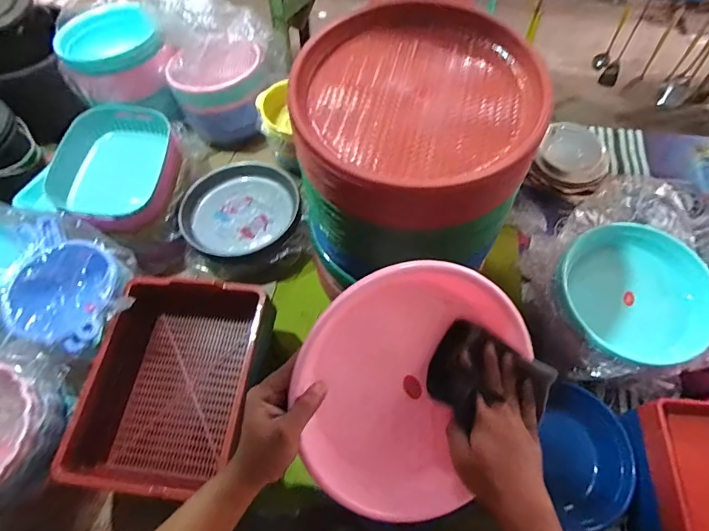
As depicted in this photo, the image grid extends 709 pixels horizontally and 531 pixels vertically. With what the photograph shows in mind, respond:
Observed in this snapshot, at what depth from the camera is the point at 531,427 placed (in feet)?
1.599

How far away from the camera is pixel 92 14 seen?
1.206 m

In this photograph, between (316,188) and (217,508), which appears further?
(316,188)

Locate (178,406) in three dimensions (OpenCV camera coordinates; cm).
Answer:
(-34.7, 27.9, 83.7)

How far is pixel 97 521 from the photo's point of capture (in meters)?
0.813

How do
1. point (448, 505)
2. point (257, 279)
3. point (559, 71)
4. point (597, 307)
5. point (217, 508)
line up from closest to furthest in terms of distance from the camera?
point (217, 508) → point (448, 505) → point (597, 307) → point (257, 279) → point (559, 71)

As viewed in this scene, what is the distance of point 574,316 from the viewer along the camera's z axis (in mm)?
774

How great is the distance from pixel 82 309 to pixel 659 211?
1179mm

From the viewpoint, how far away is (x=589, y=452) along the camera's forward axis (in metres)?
0.807

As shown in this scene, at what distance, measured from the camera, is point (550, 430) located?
0.878 metres

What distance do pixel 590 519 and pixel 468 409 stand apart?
0.513 meters

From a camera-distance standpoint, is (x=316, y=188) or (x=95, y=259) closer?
(x=316, y=188)

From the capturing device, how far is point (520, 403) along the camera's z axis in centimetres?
49.9

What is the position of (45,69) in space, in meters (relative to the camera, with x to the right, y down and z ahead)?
(-1.113, -0.706, 1.538)

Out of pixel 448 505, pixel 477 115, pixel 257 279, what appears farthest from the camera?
pixel 257 279

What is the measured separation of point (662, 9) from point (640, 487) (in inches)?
62.68

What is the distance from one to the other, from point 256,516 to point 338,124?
110.9cm

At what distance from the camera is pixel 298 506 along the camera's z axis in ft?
4.024

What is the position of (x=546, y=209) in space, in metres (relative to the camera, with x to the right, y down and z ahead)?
(0.518, -0.151, 1.136)

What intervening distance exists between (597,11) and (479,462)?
2.383 metres

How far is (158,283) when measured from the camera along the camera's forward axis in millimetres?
858

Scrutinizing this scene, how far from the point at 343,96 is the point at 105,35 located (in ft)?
3.098

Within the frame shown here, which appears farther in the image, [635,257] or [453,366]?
[635,257]
